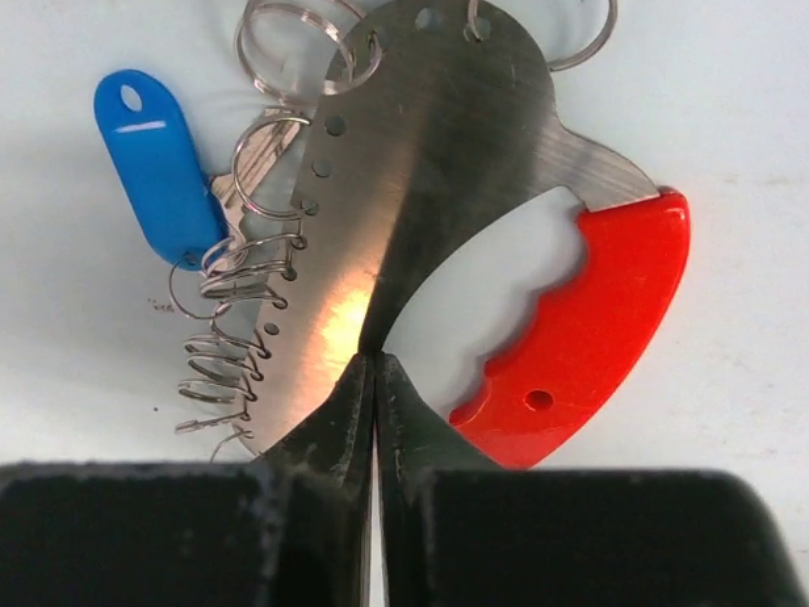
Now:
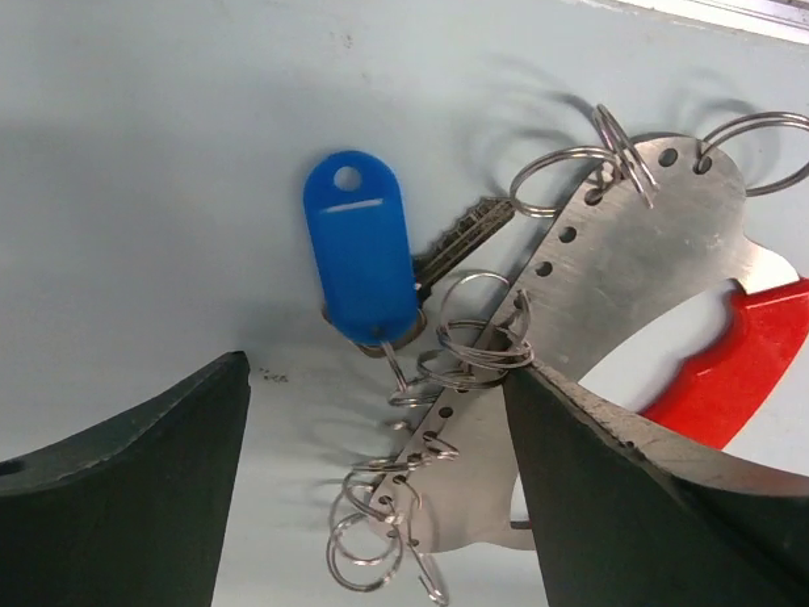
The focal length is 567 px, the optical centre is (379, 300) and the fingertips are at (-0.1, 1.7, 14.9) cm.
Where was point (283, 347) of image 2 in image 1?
[156, 272]
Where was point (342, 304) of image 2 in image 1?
[154, 228]
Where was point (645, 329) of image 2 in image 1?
[466, 247]
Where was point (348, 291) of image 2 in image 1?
[156, 214]
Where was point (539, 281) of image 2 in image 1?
[320, 183]
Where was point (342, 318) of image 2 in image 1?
[158, 243]
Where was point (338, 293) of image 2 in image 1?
[148, 217]
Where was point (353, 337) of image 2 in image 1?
[173, 262]
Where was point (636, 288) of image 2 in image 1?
[438, 195]
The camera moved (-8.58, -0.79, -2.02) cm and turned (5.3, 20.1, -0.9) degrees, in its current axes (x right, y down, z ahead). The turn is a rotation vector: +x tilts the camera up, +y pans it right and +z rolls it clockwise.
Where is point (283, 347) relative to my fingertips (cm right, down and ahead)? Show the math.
Match in image 1: (156, 272)
Lens distortion: small
Corrected for the turn = (156, 272) rotated by (-5.3, -20.1, 0.9) degrees = (-123, 318)
Parallax in x = -123 - 283 = -406 px
Pixels from centre = -123 - 379 = -502 px
Depth = (focal length * move right - pixels from centre * move ahead) / parallax = (567 * (-8.58) - (-502) * (-2.02)) / (-406) = (-4864.86 - 1014.04) / (-406) = -5878.9 / (-406) = 14.5 cm
Right of the camera = (x - centre x) * depth / focal length = (283 - 379) * 14.5 / 567 = -2.5 cm
Down from the camera = (y - centre y) * depth / focal length = (347 - 300) * 14.5 / 567 = 1.2 cm
From the fingertips = (right, down, depth) - fingertips = (-2.5, 1.2, 14.5) - (-0.1, 1.7, 14.9) = (-2.4, -0.5, -0.4) cm
Would closing now pinch that exact spot? maybe
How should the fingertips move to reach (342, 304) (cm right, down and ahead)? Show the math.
Match in image 1: (154, 228)
Lens distortion: small
Corrected for the turn = (154, 228) rotated by (-5.3, -20.1, 0.9) degrees = (-122, 264)
Parallax in x = -122 - 342 = -464 px
Pixels from centre = -122 - 379 = -501 px
Depth = (focal length * move right - pixels from centre * move ahead) / parallax = (567 * (-8.58) - (-501) * (-2.02)) / (-464) = (-4864.86 - 1012.02) / (-464) = -5876.88 / (-464) = 12.7 cm
Right of the camera = (x - centre x) * depth / focal length = (342 - 379) * 12.7 / 567 = -0.8 cm
Down from the camera = (y - centre y) * depth / focal length = (304 - 300) * 12.7 / 567 = 0.1 cm
From the fingertips = (right, down, depth) - fingertips = (-0.8, 0.1, 12.7) - (-0.1, 1.7, 14.9) = (-0.7, -1.6, -2.2) cm
Would closing now pinch that exact spot? no
